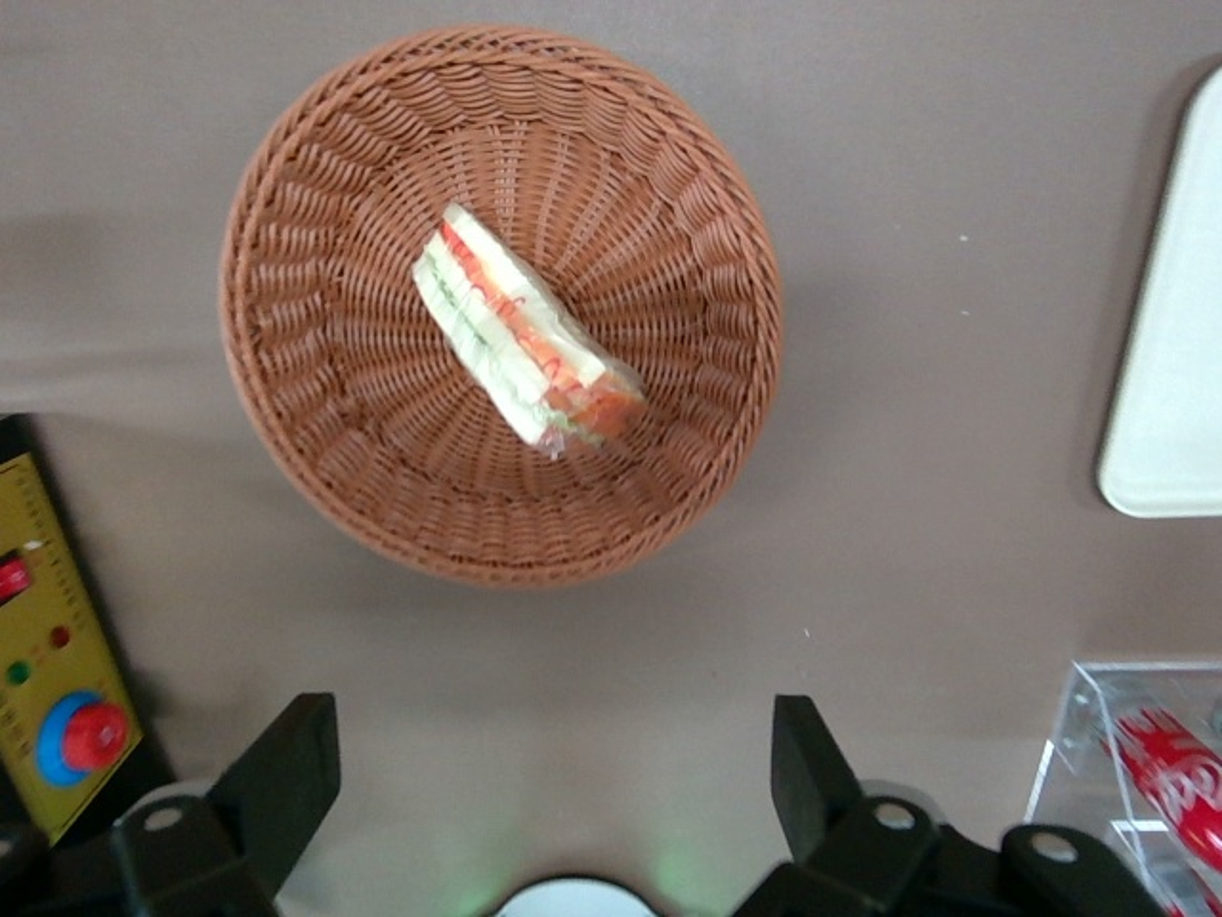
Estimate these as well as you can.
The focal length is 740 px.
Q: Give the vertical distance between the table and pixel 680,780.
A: around 0.0 cm
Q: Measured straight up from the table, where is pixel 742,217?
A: around 5.2 cm
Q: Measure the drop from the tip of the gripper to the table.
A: around 30.5 cm
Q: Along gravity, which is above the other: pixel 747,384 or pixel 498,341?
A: pixel 498,341
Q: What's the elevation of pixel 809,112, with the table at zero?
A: around 0.0 cm
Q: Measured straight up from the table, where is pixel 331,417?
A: around 2.2 cm
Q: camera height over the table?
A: around 43.5 cm
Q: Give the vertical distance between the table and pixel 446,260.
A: around 4.2 cm
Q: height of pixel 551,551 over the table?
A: around 4.4 cm
